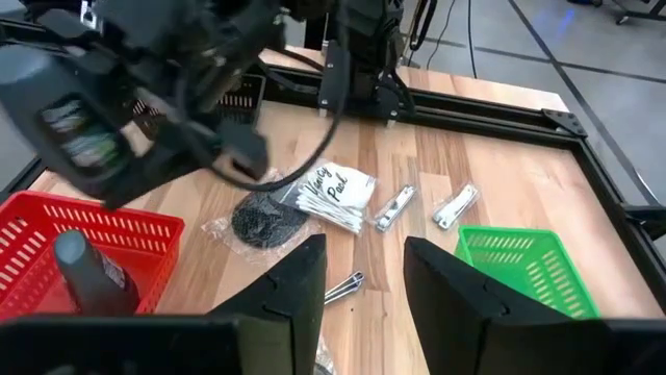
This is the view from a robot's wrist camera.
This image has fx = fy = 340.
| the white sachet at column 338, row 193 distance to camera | 15.7 in. |
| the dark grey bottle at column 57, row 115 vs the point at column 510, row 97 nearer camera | The dark grey bottle at column 57, row 115. |
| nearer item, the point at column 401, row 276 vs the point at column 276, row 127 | The point at column 401, row 276. |
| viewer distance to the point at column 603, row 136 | 86.7 in. |
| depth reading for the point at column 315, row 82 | 22.0 in. |
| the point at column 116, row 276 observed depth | 10.3 in. |
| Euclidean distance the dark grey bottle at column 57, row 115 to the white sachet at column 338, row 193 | 10.7 in. |
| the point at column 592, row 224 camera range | 17.9 in. |
